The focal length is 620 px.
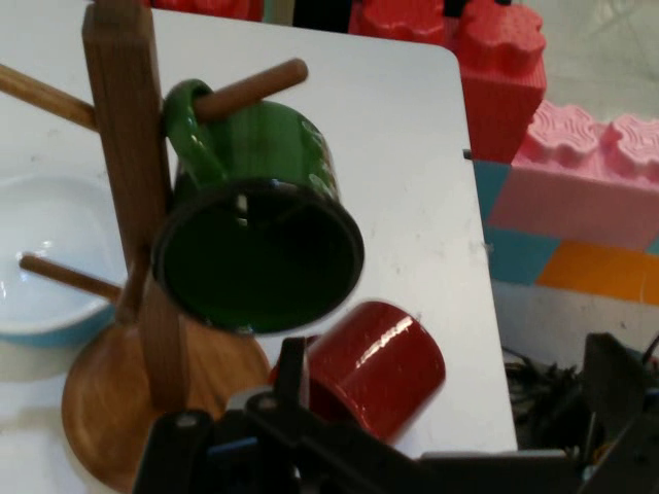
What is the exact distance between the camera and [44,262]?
321 mm

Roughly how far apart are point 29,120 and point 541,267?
3.060 ft

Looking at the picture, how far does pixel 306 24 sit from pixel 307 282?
0.875 meters

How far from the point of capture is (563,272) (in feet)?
4.010

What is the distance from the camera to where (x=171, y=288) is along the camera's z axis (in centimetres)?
27.2

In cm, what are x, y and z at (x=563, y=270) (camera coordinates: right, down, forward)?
(45.4, 4.6, 121.7)

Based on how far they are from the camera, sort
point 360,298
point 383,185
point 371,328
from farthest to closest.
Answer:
point 383,185, point 360,298, point 371,328

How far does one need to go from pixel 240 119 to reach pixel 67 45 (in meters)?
0.559

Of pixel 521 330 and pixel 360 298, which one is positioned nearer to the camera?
pixel 360 298

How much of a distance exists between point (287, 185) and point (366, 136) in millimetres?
456

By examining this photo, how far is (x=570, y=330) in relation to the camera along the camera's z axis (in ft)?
3.925

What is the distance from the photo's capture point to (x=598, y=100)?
178.4 cm

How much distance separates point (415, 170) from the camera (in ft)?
2.143

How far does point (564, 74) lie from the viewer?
183.9 cm

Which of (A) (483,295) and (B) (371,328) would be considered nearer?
(B) (371,328)

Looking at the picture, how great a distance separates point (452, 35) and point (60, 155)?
2.002 ft

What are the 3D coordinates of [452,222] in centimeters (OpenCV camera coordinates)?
(12.1, -2.3, 61.3)

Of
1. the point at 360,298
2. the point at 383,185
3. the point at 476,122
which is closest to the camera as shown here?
the point at 360,298

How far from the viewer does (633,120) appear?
108.2 cm

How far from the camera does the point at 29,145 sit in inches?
24.33

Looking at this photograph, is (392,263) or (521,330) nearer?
(392,263)

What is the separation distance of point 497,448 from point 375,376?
149 mm

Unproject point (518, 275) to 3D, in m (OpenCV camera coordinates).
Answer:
(0.372, 0.057, 1.234)
